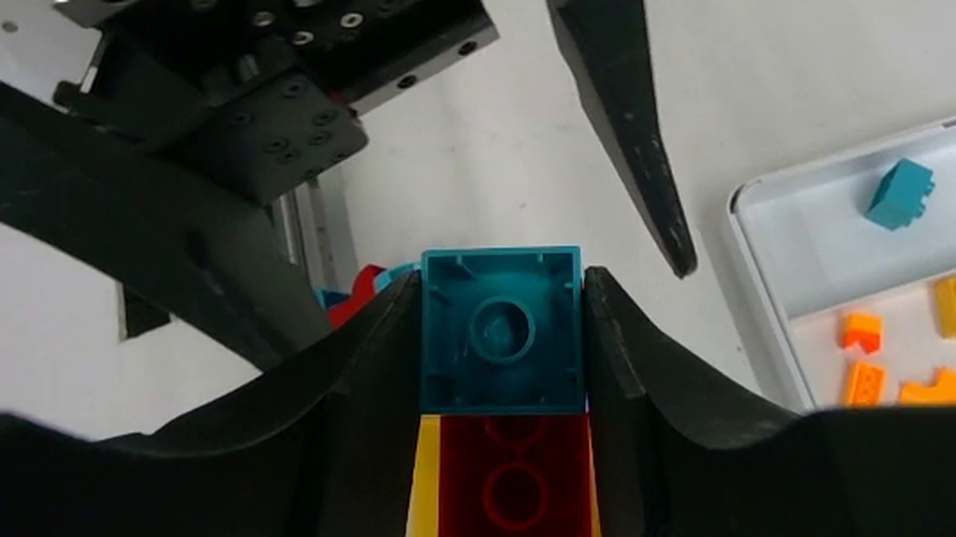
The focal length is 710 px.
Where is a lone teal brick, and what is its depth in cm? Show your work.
Location: (897, 194)
Opposite edges: (885, 229), (917, 164)
Apparent size = sqrt((917 - 885)**2 + (229 - 164)**2) = 72 px
Actual size ~ 4.2 cm
Depth = focal length * actual size / apparent size = 710 * 4.2 / 72 = 41.4 cm
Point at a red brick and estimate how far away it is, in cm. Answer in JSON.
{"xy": [514, 498], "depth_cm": 14.7}
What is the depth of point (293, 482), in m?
0.064
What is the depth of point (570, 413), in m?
0.133
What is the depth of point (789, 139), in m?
0.470
